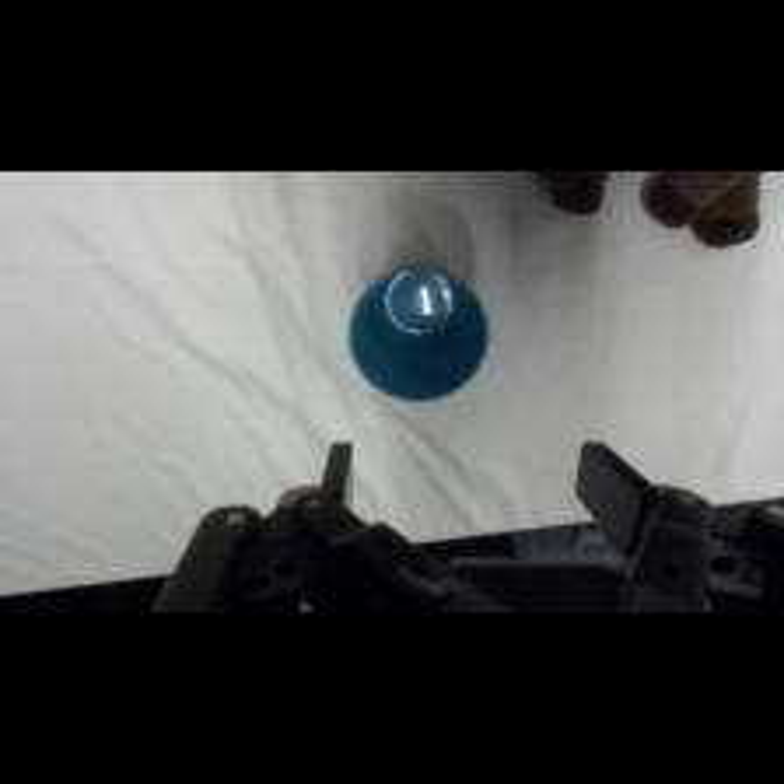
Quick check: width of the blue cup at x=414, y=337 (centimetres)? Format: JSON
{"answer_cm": 8.9}
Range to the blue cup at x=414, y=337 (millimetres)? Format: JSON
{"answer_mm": 314}
